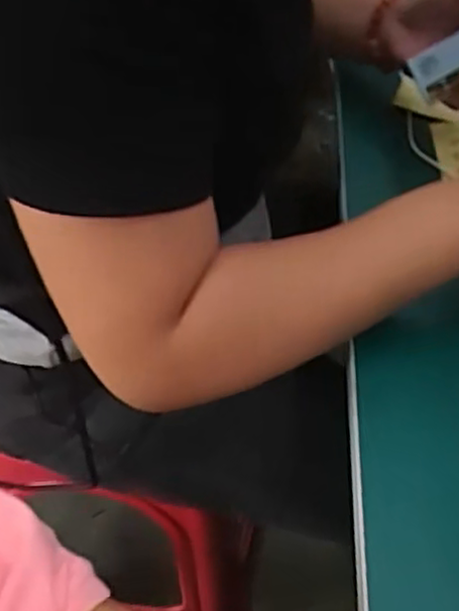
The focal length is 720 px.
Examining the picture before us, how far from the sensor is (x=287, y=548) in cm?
98.8

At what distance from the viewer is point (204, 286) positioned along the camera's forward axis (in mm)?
388

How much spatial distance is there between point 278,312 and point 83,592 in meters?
0.178

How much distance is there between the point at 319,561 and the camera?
38.87 inches

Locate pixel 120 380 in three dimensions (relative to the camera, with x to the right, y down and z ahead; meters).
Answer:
(-0.061, 0.043, 0.423)

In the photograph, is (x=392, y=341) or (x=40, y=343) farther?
(x=40, y=343)

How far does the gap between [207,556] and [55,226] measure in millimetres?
647

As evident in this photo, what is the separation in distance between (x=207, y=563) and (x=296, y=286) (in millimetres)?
619

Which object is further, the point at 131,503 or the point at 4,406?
the point at 131,503

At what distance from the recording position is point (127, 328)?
0.405 m

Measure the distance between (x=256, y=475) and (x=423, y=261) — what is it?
10.75 inches

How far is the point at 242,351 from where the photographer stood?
1.345 ft

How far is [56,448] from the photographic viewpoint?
2.098 ft

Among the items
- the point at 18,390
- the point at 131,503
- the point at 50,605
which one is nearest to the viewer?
the point at 50,605

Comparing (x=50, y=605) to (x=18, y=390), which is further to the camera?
(x=18, y=390)

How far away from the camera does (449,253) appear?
404 millimetres

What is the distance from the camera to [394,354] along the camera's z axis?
0.440 metres

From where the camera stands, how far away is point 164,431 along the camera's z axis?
589mm

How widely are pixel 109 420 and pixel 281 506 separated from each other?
0.534 ft

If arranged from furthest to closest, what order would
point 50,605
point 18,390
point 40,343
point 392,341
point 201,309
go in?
1. point 18,390
2. point 40,343
3. point 392,341
4. point 201,309
5. point 50,605

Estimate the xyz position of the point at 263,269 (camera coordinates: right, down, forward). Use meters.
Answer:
(0.020, -0.020, 0.398)

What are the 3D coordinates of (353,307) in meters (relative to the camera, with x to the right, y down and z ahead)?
(0.072, 0.001, 0.412)

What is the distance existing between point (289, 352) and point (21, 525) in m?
0.186
